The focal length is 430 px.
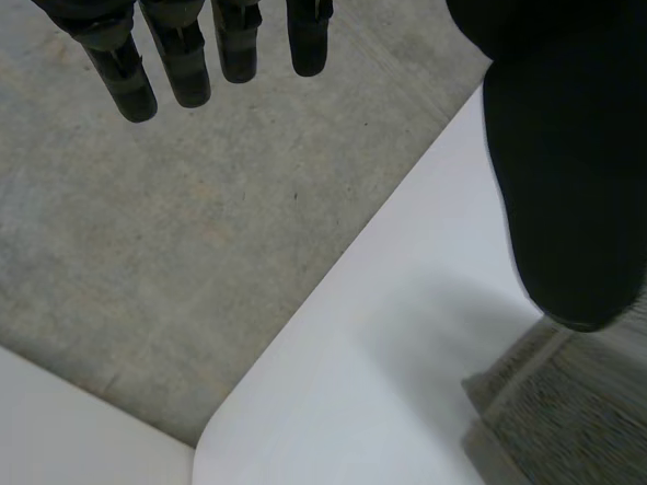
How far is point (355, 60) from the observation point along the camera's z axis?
1.757 feet

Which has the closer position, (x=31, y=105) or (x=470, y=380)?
(x=470, y=380)

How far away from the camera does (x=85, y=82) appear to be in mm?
480

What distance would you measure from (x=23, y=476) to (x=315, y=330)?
1.037 ft

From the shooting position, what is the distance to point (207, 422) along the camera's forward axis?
59.4 cm

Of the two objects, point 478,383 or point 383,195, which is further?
point 383,195

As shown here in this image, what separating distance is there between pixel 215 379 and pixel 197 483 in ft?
0.417

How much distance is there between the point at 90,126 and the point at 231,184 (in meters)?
0.171

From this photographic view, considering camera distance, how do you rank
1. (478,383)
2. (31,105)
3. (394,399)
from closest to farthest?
1. (478,383)
2. (394,399)
3. (31,105)

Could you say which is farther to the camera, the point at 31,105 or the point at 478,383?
the point at 31,105

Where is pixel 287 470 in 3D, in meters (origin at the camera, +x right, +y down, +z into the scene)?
(-0.034, 0.212, 0.400)

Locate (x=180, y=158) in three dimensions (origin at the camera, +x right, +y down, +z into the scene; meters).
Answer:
(-0.173, -0.102, 0.516)

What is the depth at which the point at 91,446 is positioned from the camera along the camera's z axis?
472mm

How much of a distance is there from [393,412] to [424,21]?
47.1 cm

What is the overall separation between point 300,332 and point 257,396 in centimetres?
9.4

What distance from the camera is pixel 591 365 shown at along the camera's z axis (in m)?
0.222

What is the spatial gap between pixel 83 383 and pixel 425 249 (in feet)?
1.516

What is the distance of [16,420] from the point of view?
439 mm

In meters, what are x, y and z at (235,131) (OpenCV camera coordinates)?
(-0.107, -0.135, 0.523)

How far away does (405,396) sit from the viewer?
1.088 feet

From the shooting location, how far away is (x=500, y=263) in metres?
0.336

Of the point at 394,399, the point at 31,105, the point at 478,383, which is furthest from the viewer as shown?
the point at 31,105

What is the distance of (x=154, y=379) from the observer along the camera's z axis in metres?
0.569
